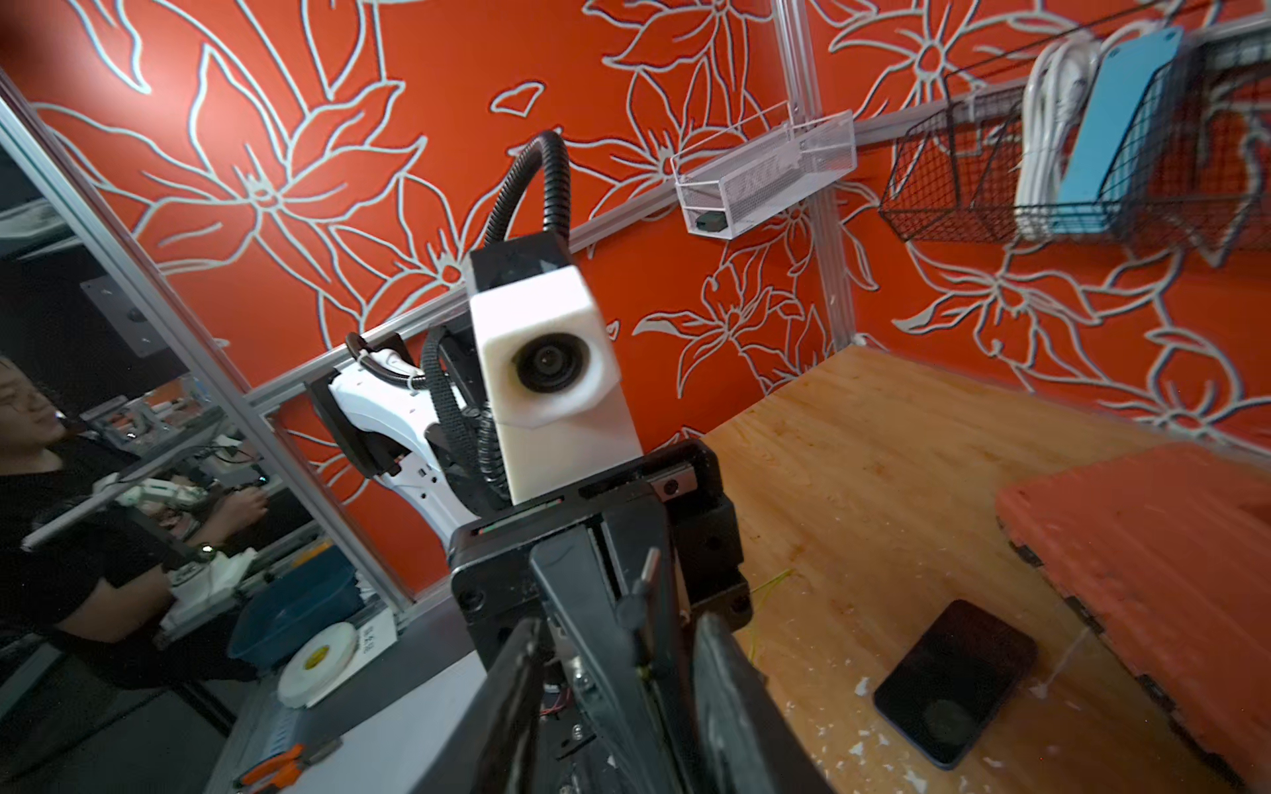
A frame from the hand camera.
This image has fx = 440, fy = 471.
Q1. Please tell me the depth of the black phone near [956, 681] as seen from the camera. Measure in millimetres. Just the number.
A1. 409

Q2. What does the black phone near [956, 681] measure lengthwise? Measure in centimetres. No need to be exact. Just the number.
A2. 15

